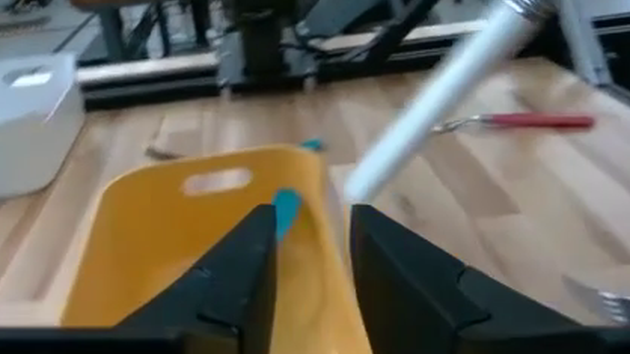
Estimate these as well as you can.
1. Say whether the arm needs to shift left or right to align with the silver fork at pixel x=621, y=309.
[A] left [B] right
B
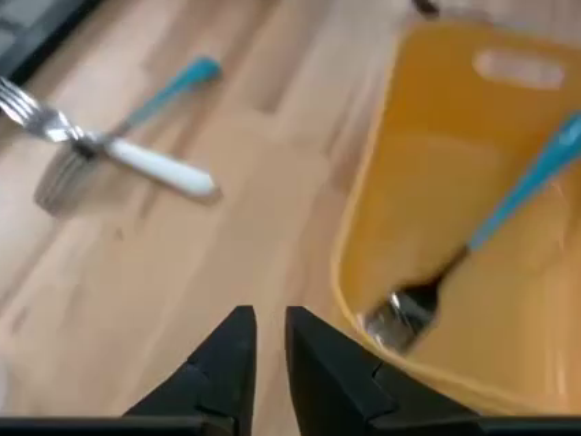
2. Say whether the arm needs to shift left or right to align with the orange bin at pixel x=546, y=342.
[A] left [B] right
B
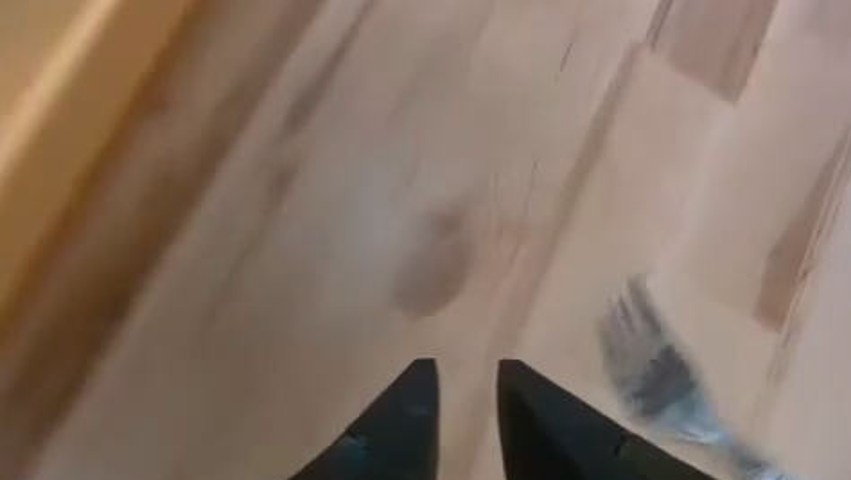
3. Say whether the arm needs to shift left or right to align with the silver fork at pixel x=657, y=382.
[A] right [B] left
A
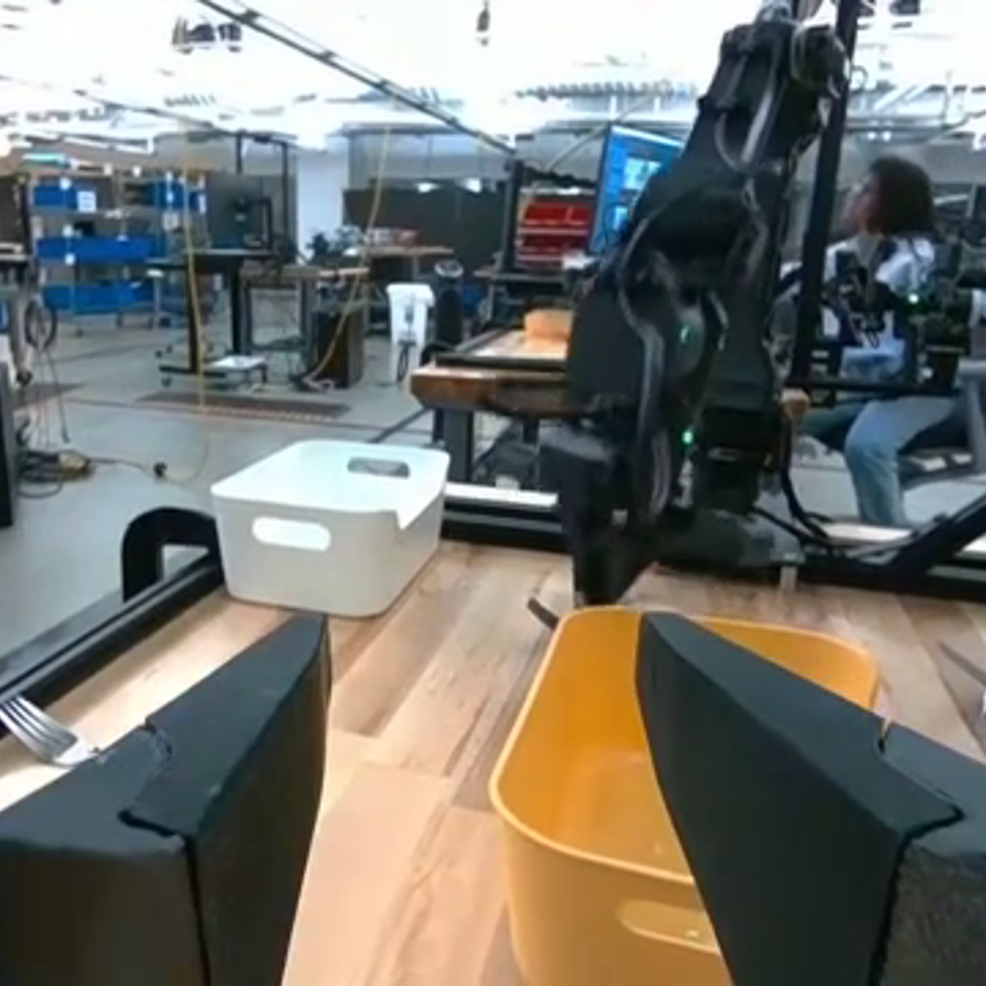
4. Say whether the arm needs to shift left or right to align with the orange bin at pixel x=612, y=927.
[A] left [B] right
B
